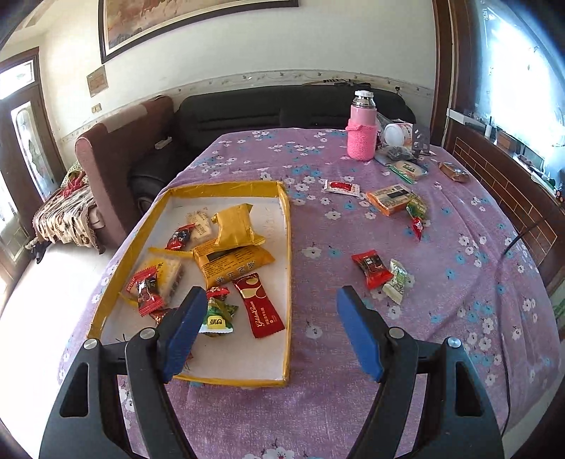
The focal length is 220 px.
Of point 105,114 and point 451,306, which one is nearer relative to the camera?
point 451,306

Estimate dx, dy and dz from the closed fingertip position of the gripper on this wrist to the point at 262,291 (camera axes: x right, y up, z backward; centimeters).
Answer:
(-1.1, -3.5, -12.0)

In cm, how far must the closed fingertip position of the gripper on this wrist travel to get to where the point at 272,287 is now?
13.7

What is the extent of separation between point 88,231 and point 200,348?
1.63 m

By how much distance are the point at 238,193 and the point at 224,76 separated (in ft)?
5.23

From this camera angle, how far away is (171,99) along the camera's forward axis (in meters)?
1.49

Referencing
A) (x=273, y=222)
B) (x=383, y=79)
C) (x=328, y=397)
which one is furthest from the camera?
(x=383, y=79)

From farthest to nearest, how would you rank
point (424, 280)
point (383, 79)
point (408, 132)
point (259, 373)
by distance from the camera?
point (383, 79) > point (408, 132) > point (424, 280) > point (259, 373)

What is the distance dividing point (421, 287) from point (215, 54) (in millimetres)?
1942

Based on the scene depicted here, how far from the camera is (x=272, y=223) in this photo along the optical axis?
0.35 metres

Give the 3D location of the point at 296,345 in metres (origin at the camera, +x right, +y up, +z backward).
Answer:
(0.026, -0.120, -0.207)

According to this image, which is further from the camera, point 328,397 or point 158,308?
point 158,308

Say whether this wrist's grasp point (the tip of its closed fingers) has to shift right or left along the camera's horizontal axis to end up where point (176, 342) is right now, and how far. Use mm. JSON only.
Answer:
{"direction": "left", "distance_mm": 37}

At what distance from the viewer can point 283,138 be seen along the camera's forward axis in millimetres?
661

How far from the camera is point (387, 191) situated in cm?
37.9

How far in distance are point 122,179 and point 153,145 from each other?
39.7 centimetres

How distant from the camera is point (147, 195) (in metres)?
1.24

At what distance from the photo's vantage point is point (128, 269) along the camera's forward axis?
0.26 m

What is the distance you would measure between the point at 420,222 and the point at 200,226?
1.226 feet

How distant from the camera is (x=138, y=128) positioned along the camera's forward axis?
117.4 centimetres

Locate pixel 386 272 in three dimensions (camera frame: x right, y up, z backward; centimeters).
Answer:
(14.7, -5.2, -24.9)

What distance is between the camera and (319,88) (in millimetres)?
1314

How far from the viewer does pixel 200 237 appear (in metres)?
0.32

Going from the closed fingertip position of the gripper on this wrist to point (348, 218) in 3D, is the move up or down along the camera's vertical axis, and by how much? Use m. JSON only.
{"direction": "up", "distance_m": 0.057}

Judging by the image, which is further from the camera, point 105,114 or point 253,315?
point 105,114

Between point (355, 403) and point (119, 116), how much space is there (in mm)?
1638

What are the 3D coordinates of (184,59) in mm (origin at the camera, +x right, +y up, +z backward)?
(-729, 1444, -1286)
